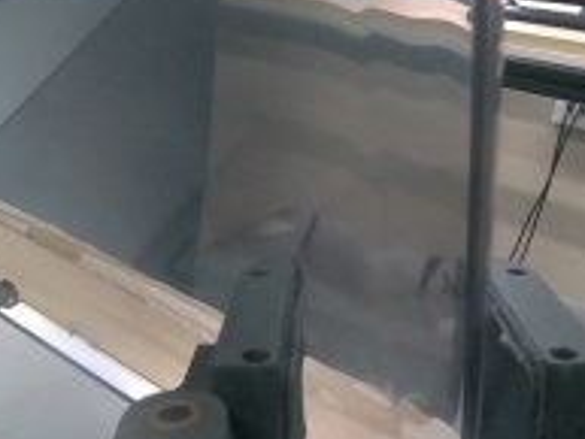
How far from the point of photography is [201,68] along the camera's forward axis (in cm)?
10.3

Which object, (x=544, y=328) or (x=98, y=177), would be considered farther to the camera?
(x=98, y=177)

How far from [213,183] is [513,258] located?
1.310m

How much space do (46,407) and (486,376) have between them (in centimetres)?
15.6

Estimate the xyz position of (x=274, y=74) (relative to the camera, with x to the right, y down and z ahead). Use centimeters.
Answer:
(-0.2, -2.0, 9.4)

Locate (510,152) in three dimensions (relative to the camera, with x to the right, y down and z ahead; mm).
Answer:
(426, -129, 1271)

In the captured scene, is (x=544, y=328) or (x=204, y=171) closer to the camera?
(x=544, y=328)

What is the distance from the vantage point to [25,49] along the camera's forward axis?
0.488 feet

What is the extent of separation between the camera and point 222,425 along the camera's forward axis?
65 millimetres

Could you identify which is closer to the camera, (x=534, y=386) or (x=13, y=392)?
(x=534, y=386)

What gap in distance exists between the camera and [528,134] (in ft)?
4.064

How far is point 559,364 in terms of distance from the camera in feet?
0.227

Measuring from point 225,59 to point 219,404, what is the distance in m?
0.053

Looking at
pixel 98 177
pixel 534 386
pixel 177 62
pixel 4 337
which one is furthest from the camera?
pixel 4 337

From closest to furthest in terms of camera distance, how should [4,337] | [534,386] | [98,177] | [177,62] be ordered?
[534,386], [177,62], [98,177], [4,337]

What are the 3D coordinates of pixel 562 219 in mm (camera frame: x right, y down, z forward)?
(526, 0, 1257)

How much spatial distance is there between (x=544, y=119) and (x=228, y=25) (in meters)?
1.228

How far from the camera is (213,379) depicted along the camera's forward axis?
73 millimetres

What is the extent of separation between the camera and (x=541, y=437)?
7.1 centimetres

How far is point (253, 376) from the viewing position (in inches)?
2.86

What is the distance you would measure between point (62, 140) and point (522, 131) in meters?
1.205

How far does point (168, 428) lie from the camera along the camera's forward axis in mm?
65

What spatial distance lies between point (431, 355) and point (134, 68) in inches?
2.82
